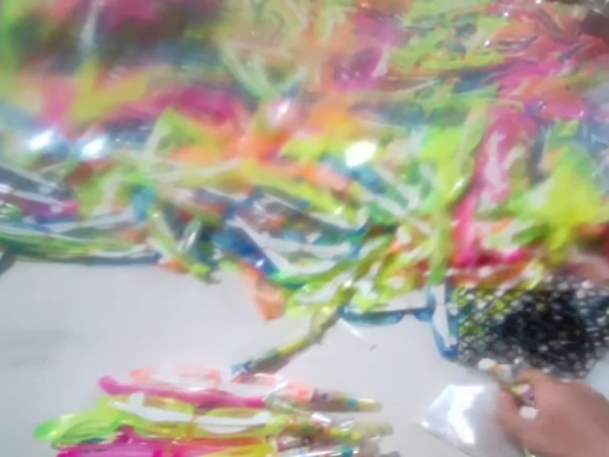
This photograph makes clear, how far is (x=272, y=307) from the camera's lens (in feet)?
1.380

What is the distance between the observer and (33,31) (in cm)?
77.6

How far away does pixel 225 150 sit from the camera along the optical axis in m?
0.591

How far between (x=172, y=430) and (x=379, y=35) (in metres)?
0.968

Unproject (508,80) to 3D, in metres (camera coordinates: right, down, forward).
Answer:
(0.314, -0.300, 0.691)

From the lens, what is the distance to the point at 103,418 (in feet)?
1.080

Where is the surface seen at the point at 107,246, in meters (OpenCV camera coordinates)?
(-0.185, 0.029, 0.495)

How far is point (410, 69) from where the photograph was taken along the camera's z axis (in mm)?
765

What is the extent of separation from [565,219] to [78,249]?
48.2cm

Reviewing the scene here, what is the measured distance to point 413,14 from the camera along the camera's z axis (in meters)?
1.033

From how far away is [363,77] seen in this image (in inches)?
30.09

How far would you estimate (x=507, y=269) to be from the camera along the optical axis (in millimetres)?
431

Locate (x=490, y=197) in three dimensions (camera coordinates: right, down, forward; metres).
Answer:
(0.193, -0.045, 0.450)

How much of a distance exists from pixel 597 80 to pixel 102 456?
882 mm

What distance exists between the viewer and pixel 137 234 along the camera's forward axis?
50.8 centimetres

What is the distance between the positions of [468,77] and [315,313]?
57.0 centimetres
